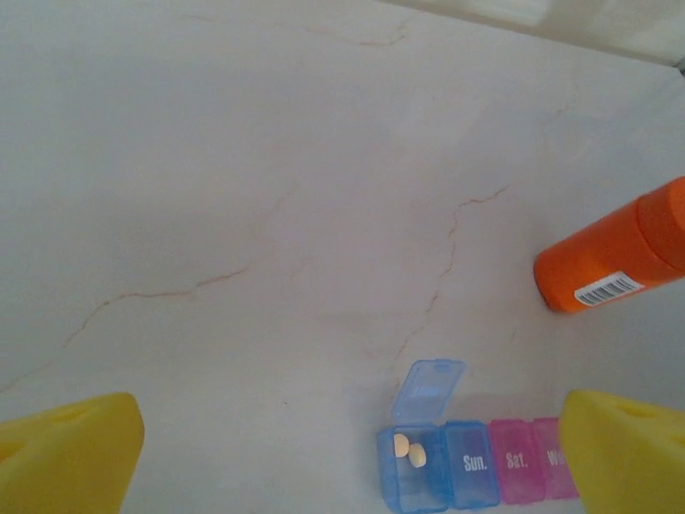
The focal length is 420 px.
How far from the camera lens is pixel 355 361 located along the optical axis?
235 mm

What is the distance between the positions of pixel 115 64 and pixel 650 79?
62.0cm

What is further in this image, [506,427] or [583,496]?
[506,427]

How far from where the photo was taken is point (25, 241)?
0.669 feet

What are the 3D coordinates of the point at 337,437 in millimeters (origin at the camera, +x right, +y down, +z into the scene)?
(-3, 92, 214)

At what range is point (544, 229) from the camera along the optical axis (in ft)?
1.112

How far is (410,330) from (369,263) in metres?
0.048

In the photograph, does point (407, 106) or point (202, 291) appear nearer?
point (202, 291)

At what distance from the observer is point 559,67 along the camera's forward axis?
18.48 inches

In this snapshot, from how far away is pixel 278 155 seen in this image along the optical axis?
280mm

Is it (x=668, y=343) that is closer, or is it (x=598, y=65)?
(x=668, y=343)

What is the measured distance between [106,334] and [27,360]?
0.104 ft

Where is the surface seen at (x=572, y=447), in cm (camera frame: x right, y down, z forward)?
(5.0, 4.1, 9.0)

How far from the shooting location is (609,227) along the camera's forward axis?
252 millimetres

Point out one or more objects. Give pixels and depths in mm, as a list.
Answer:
- containers [471,466]: 206 mm
- orange pill bottle [615,257]: 246 mm

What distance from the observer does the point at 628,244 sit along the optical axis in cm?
23.8

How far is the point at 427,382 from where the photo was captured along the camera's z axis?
20.0 centimetres

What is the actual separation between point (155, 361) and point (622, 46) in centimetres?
66.3
